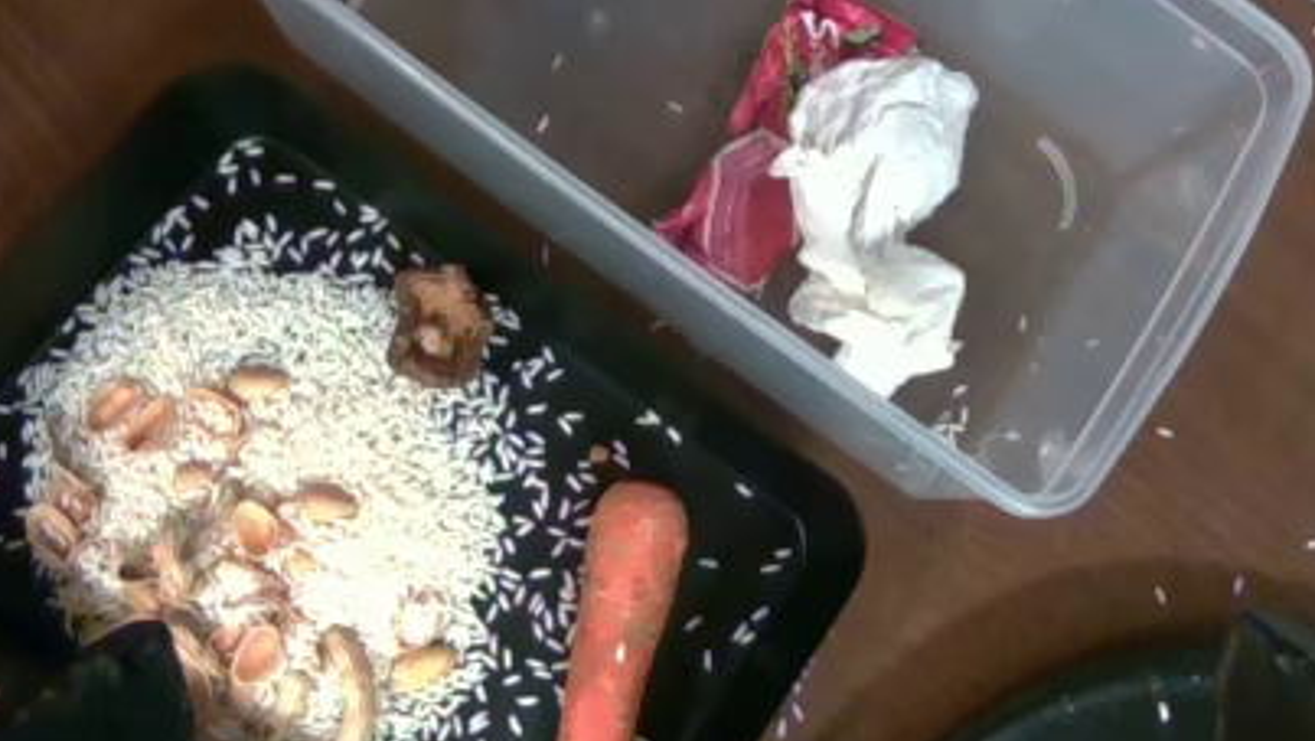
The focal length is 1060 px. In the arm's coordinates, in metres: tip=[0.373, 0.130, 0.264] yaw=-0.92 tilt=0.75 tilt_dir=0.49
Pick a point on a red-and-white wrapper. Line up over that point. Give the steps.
Red-and-white wrapper: pixel (774, 138)
Going straight down, the gripper lands at: (586, 623)
Error right in the picture: about 0.062 m
Error up in the picture: about 0.172 m
Picture right, in the arm's axes = (cos(yaw), sin(yaw)) = (cos(-0.92), sin(-0.92)) = (0.606, -0.796)
Picture up, in the arm's axes = (-sin(yaw), cos(yaw)) = (0.796, 0.606)
Move = error right * picture right + error up * picture up = 0.062 * (0.606, -0.796) + 0.172 * (0.796, 0.606) = (0.174, 0.055) m
New position = tip + move = (0.373, 0.130) + (0.174, 0.055) = (0.547, 0.185) m
Distance to move = sqrt(0.174^2 + 0.055^2) = 0.182 m
Lined up to begin with (within 0.02 m)? 0.182 >= 0.02, so no
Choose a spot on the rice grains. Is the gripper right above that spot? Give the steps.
Rice grains: pixel (288, 461)
Going straight down, the gripper lands at: (586, 623)
Error right in the picture: about -0.099 m
Error up in the picture: about 0.050 m
Picture right, in the arm's axes = (cos(yaw), sin(yaw)) = (cos(-0.92), sin(-0.92)) = (0.606, -0.796)
Picture up, in the arm's axes = (-sin(yaw), cos(yaw)) = (0.796, 0.606)
Move = error right * picture right + error up * picture up = -0.099 * (0.606, -0.796) + 0.050 * (0.796, 0.606) = (-0.020, 0.109) m
New position = tip + move = (0.373, 0.130) + (-0.020, 0.109) = (0.353, 0.239) m
Distance to move = sqrt((-0.020)^2 + 0.109^2) = 0.111 m
Lined up (within 0.02 m)? 0.111 >= 0.02, so no
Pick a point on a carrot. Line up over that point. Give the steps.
Carrot: pixel (615, 670)
Going straight down, the gripper lands at: (586, 623)
Error right in the picture: about 0.009 m
Error up in the picture: about -0.013 m
Picture right, in the arm's axes = (cos(yaw), sin(yaw)) = (cos(-0.92), sin(-0.92)) = (0.606, -0.796)
Picture up, in the arm's axes = (-sin(yaw), cos(yaw)) = (0.796, 0.606)
Move = error right * picture right + error up * picture up = 0.009 * (0.606, -0.796) + (-0.013) * (0.796, 0.606) = (-0.005, -0.015) m
New position = tip + move = (0.373, 0.130) + (-0.005, -0.015) = (0.368, 0.115) m
Distance to move = sqrt((-0.005)^2 + (-0.015)^2) = 0.016 m
Lined up to begin with (within 0.02 m)? 0.016 < 0.02, so yes
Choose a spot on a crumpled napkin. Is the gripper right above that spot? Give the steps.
Crumpled napkin: pixel (879, 200)
Going straight down, the gripper lands at: (586, 623)
Error right in the picture: about 0.099 m
Error up in the picture: about 0.148 m
Picture right, in the arm's axes = (cos(yaw), sin(yaw)) = (cos(-0.92), sin(-0.92)) = (0.606, -0.796)
Picture up, in the arm's axes = (-sin(yaw), cos(yaw)) = (0.796, 0.606)
Move = error right * picture right + error up * picture up = 0.099 * (0.606, -0.796) + 0.148 * (0.796, 0.606) = (0.178, 0.011) m
New position = tip + move = (0.373, 0.130) + (0.178, 0.011) = (0.551, 0.141) m
Distance to move = sqrt(0.178^2 + 0.011^2) = 0.178 m
Lined up (within 0.02 m)? 0.178 >= 0.02, so no
